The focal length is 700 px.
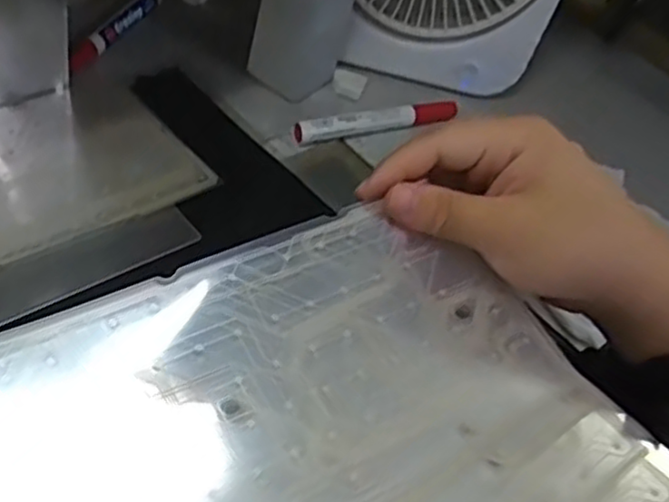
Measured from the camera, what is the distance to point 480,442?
312 millimetres

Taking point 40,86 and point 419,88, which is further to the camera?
point 419,88

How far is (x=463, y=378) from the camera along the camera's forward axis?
33.0 centimetres

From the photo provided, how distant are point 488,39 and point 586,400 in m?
0.351

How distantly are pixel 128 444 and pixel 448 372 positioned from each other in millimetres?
150

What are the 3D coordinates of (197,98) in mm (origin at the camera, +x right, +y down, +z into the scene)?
(-107, -116, 553)

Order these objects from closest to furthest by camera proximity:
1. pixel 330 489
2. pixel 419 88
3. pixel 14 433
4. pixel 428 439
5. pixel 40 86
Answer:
1. pixel 14 433
2. pixel 330 489
3. pixel 428 439
4. pixel 40 86
5. pixel 419 88

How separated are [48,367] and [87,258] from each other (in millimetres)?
156

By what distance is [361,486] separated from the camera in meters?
0.278

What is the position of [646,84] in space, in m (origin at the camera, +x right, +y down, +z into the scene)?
(0.285, -0.149, 0.756)

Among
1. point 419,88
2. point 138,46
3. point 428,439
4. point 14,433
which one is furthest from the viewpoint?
point 419,88

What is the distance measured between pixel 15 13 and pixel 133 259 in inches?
6.94

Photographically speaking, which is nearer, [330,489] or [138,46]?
[330,489]

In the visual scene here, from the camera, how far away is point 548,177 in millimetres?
338

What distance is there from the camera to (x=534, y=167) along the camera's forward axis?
342mm

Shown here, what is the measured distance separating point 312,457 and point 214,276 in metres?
0.088

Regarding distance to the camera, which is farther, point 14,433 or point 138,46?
point 138,46

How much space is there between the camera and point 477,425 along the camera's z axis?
317mm

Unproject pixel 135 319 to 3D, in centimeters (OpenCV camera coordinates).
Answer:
(-8.2, 2.8, 28.2)

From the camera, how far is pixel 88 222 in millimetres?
420

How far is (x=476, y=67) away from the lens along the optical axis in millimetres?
628

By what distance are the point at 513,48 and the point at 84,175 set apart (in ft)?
1.160

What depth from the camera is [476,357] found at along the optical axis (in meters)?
0.340
